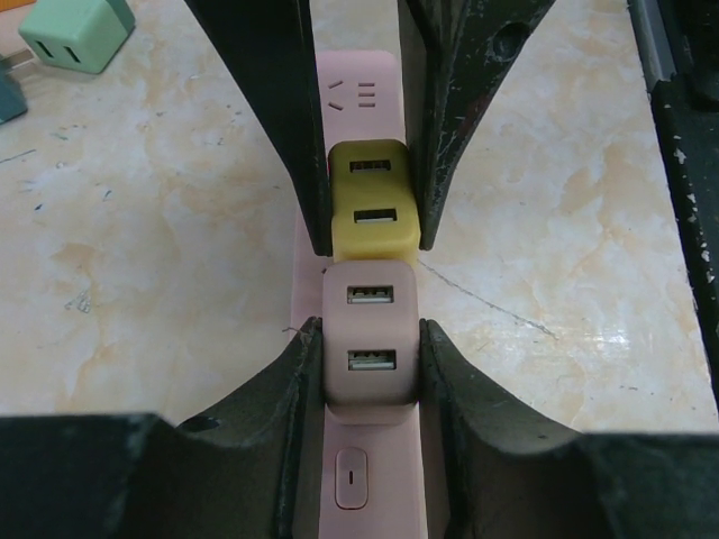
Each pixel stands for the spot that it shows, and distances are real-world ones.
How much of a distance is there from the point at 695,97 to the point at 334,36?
0.20 m

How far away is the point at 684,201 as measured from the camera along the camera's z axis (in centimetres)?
22.0

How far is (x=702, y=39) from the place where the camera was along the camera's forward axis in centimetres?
25.0

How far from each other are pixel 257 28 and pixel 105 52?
236 millimetres

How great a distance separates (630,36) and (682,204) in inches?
4.38

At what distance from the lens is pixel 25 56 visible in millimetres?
262

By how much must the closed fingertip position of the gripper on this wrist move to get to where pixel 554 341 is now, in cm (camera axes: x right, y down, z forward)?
(7.6, 1.1, 4.8)

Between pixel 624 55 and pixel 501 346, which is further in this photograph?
pixel 624 55

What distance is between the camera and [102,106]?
26.8 centimetres

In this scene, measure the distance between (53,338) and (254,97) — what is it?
16.8 cm

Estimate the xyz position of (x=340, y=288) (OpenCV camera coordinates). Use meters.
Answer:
(-0.005, 0.005, 0.131)

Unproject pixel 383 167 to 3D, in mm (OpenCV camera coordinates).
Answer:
(7, -30, 145)

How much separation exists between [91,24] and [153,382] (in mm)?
197

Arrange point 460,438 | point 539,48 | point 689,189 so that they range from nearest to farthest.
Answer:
point 460,438 < point 689,189 < point 539,48

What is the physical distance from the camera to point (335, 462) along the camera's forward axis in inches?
6.14

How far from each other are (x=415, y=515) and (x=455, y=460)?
0.315ft

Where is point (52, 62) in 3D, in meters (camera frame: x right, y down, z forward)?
(-0.173, -0.117, 0.277)

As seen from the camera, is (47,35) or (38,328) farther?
(47,35)

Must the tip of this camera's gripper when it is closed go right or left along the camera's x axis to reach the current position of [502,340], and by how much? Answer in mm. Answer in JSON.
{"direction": "right", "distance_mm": 55}

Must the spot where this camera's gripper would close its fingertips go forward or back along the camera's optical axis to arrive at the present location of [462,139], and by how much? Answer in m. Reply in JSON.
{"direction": "back", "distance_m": 0.030}

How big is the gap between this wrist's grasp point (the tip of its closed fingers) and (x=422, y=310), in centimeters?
6.2

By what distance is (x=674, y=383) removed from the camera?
187 mm

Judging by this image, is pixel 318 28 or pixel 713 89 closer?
pixel 713 89

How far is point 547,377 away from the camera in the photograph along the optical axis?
19.1 cm

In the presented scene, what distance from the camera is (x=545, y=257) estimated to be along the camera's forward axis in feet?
0.70

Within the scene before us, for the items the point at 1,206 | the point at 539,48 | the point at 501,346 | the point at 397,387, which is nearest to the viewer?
the point at 397,387

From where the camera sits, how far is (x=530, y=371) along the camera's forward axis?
19.2 cm
